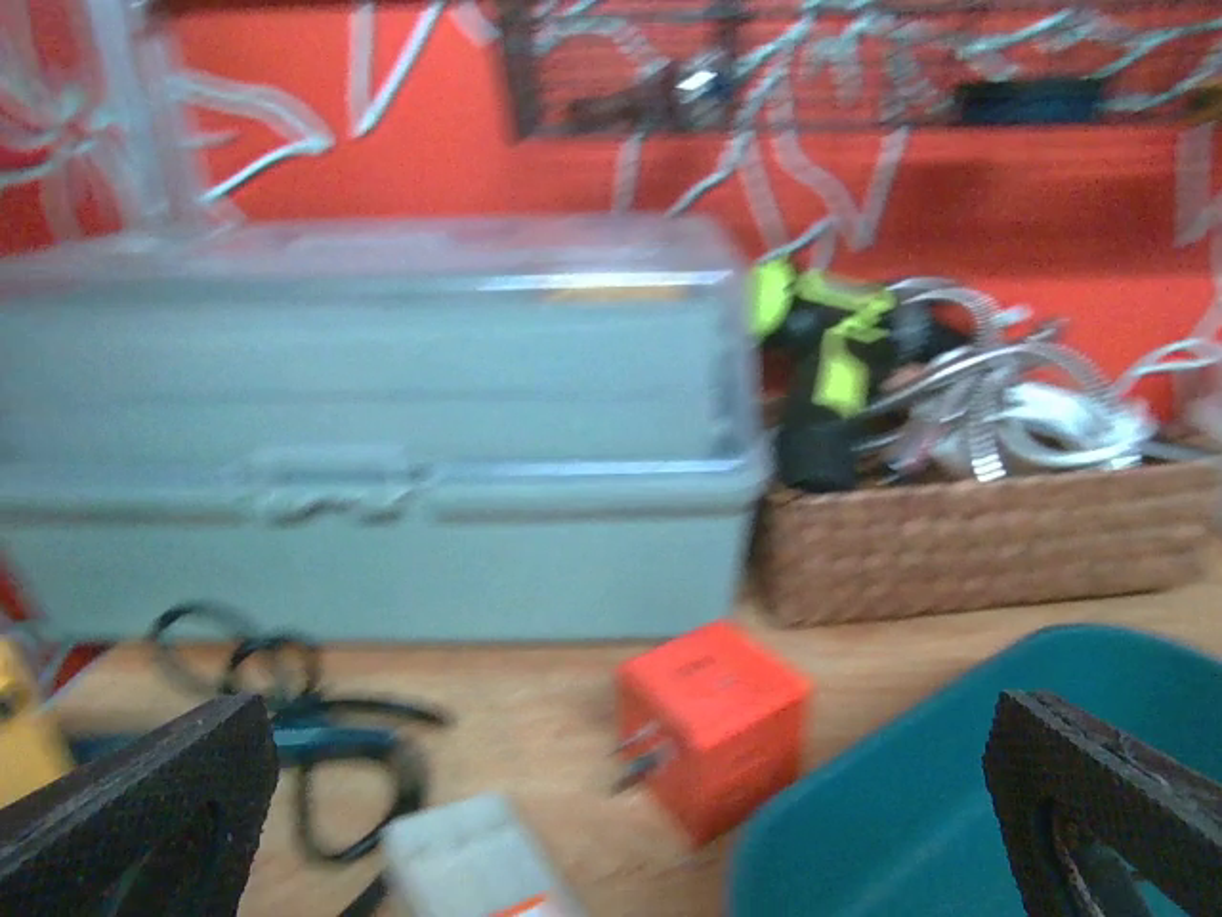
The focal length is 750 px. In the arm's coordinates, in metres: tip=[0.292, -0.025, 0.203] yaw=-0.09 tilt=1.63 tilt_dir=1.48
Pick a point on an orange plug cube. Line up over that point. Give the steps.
Orange plug cube: at (711, 705)
Going straight down, the gripper lands: below the image
Gap right in the image ~ 0.028 m
Gap up in the image ~ 0.161 m
Image right, in the arm's axes = (cos(yaw), sin(yaw)) = (cos(-0.09), sin(-0.09)) = (0.996, -0.090)
Image up, in the arm's axes = (-sin(yaw), cos(yaw)) = (0.090, 0.996)
Move = gap right * image right + gap up * image up = 0.028 * (0.996, -0.090) + 0.161 * (0.090, 0.996) = (0.042, 0.158) m
Goal = tip + move = (0.292, -0.025) + (0.042, 0.158) = (0.334, 0.133) m
Distance to move = sqrt(0.042**2 + 0.158**2) = 0.163 m
Lined up before the move (within 0.02 m)? 0.163 >= 0.02, so no
